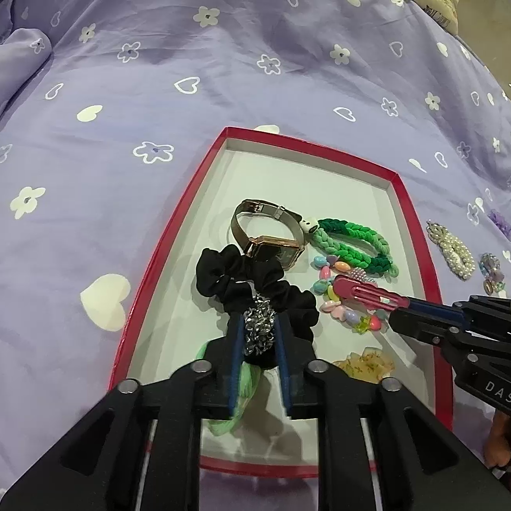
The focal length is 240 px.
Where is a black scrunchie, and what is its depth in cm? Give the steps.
Location: (224, 272)
Edge pixels: (196, 266), (315, 307)
Apparent size = √((315 - 196)² + (307 - 266)²) = 126 px
True size ≈ 7.9 cm
Depth = focal length · true size / apparent size = 240 · 7.9 / 126 = 15.0 cm
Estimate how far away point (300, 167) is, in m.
0.253
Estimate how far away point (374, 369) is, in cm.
12.3
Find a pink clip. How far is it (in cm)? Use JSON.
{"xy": [346, 288], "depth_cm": 16.4}
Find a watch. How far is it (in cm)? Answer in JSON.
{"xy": [263, 247], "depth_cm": 16.3}
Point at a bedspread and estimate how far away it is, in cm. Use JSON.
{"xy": [71, 181], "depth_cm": 17.0}
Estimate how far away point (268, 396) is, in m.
0.127
